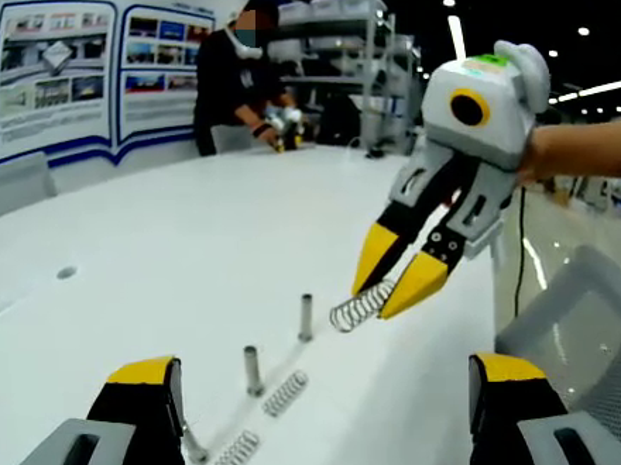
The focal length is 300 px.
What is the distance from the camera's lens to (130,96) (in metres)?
1.771

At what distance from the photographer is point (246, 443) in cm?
19.7

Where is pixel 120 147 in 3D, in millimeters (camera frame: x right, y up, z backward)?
(-1426, 619, -1843)

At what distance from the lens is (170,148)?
7.368ft

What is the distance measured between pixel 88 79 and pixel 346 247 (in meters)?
2.111

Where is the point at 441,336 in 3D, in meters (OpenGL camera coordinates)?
(0.157, -0.128, -0.324)

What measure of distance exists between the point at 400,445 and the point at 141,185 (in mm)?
961

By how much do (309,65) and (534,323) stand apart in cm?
236.2

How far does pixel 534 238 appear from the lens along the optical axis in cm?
228.4

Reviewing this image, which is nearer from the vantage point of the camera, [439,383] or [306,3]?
[439,383]

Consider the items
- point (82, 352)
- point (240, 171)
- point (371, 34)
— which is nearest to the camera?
point (82, 352)

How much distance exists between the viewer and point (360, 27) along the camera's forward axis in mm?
2043

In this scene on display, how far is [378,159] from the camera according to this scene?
141.7cm

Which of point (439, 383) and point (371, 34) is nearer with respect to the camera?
point (439, 383)

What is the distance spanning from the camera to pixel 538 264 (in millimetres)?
1871

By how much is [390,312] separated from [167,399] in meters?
0.131

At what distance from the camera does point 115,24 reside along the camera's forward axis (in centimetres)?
139.8

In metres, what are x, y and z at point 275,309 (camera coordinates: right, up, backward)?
(-0.044, -0.098, -0.369)

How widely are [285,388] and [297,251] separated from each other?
0.284m

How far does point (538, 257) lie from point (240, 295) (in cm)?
255.0

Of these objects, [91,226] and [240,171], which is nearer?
[91,226]

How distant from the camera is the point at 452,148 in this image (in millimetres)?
195

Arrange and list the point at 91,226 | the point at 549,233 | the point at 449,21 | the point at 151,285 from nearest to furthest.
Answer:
the point at 151,285 < the point at 91,226 < the point at 549,233 < the point at 449,21
